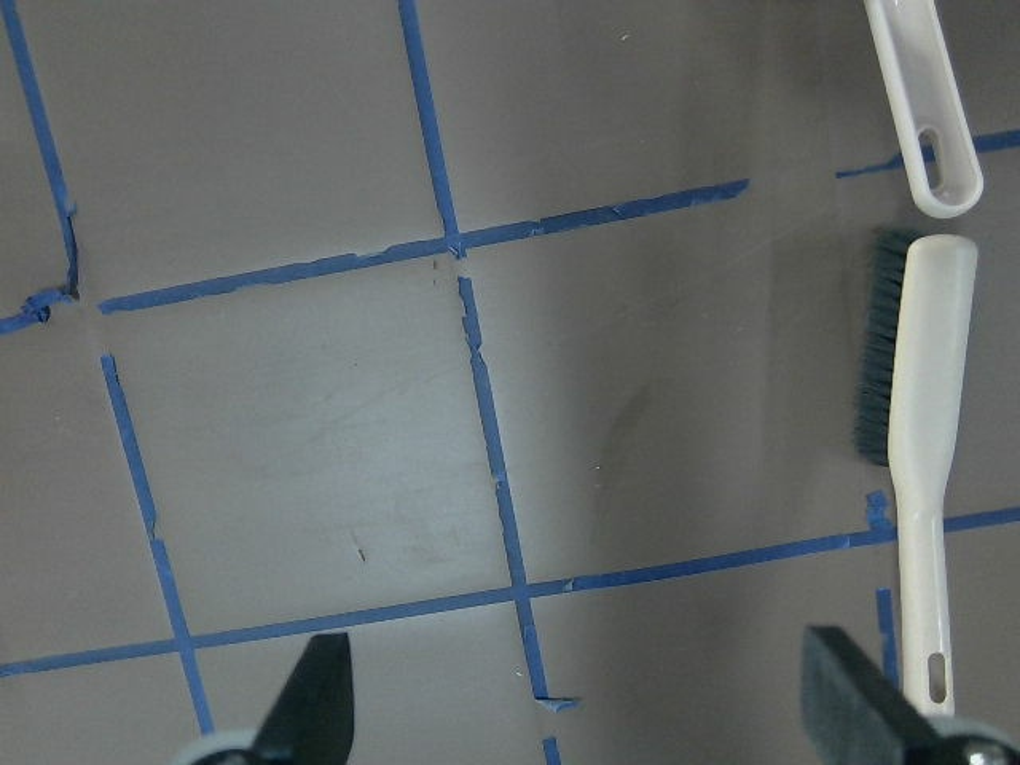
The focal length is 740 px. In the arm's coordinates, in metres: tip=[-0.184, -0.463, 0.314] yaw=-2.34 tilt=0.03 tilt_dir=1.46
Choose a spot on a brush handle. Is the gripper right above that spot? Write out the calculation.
Brush handle: pixel (933, 325)
Going straight down, the gripper lands at: (550, 406)
Gap right in the image ≈ 0.212 m
Gap up in the image ≈ 0.052 m
Image right, in the arm's axes = (cos(yaw), sin(yaw)) = (cos(-2.34), sin(-2.34)) = (-0.696, -0.718)
Image up, in the arm's axes = (-sin(yaw), cos(yaw)) = (0.718, -0.696)
Move = gap right · image right + gap up · image up = 0.212 · (-0.696, -0.718) + 0.052 · (0.718, -0.696) = (-0.110, -0.188) m
New position = tip + move = (-0.184, -0.463) + (-0.110, -0.188) = (-0.294, -0.651) m
Distance to move = √((-0.110)² + (-0.188)²) = 0.218 m
Lined up (within 0.02 m)? 0.218 ≥ 0.02, so no
